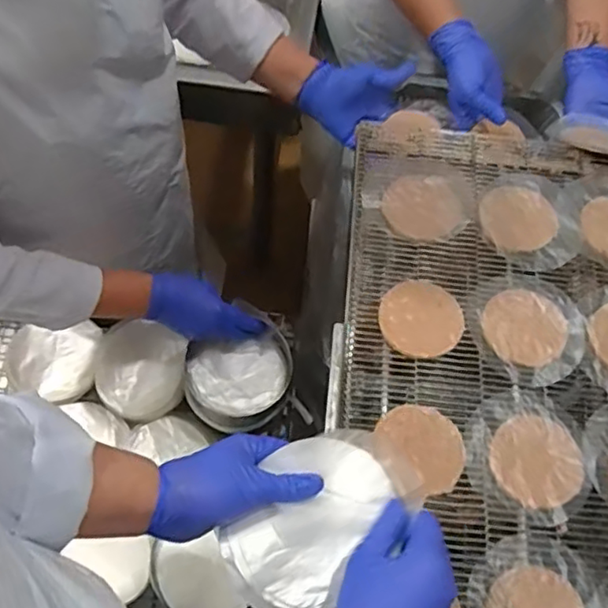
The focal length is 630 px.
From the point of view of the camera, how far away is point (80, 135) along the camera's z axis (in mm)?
623

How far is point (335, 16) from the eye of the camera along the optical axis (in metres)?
1.083

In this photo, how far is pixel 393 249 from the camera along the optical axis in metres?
0.694

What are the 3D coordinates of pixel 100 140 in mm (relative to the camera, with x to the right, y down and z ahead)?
(-212, -170, 653)

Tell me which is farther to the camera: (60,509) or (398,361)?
(398,361)

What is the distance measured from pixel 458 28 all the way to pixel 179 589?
2.499ft

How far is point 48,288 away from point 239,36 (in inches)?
15.73

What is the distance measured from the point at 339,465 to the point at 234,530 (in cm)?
9.5

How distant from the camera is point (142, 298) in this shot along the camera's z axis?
79.1 centimetres

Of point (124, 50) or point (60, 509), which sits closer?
point (60, 509)

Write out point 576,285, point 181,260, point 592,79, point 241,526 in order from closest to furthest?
1. point 241,526
2. point 576,285
3. point 592,79
4. point 181,260

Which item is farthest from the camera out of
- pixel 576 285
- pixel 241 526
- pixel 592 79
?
pixel 592 79

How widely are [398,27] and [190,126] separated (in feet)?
2.422

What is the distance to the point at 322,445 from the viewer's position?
1.650ft

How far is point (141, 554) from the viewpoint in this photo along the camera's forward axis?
2.542ft

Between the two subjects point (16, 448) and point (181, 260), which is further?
point (181, 260)

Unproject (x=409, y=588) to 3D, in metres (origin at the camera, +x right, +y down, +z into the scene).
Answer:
(0.070, 0.187, 0.412)

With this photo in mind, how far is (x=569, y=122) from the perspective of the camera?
0.808 meters

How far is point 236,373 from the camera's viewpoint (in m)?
0.861

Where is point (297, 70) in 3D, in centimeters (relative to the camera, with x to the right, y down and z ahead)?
(-0.9, -30.3, 81.2)

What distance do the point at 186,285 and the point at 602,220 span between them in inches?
19.83

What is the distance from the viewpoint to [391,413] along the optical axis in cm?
59.7

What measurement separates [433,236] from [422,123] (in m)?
0.181
